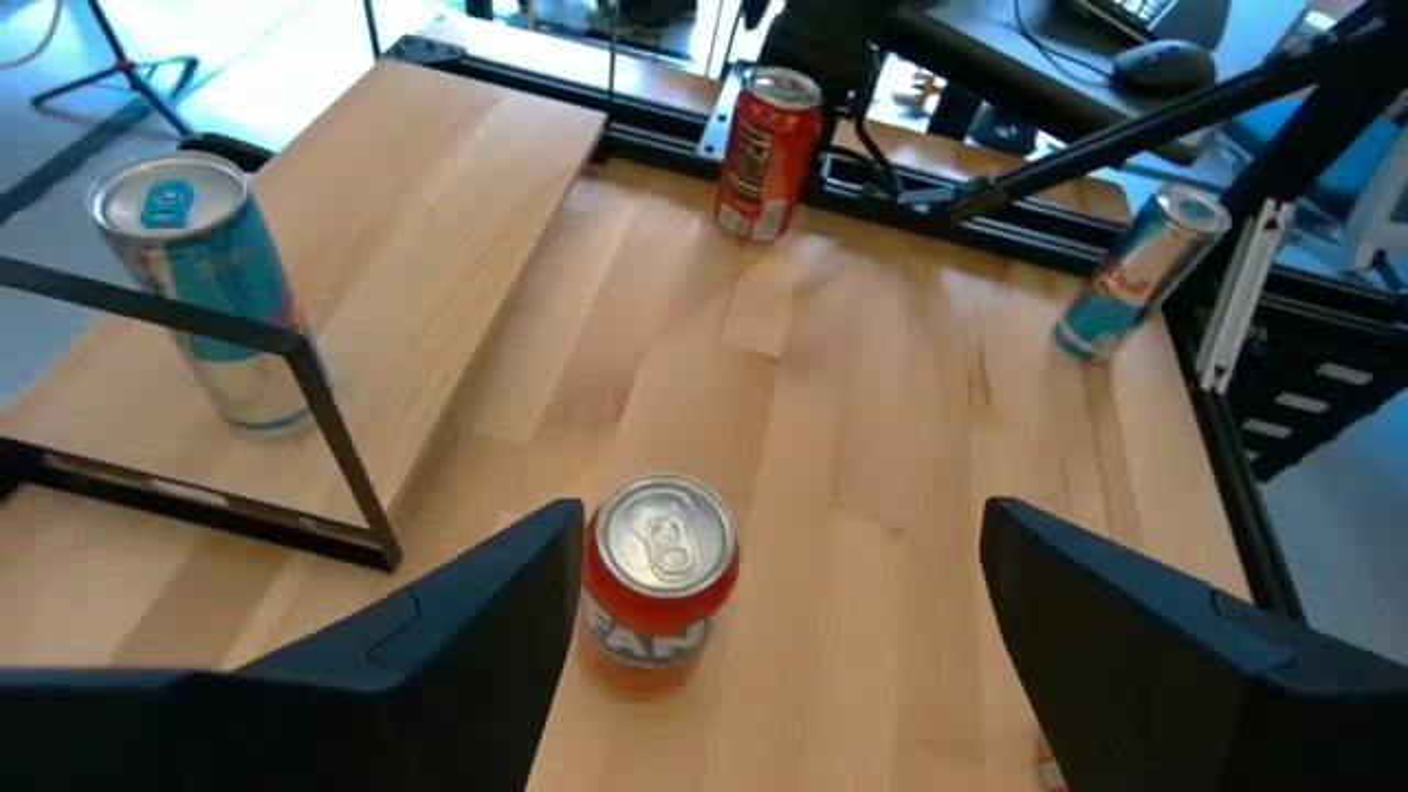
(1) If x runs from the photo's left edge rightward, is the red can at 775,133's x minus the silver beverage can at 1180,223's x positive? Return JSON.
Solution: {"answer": "no"}
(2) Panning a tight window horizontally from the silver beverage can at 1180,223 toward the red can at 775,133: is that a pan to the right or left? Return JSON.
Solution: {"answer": "left"}
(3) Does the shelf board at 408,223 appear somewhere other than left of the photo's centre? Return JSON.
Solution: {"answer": "no"}
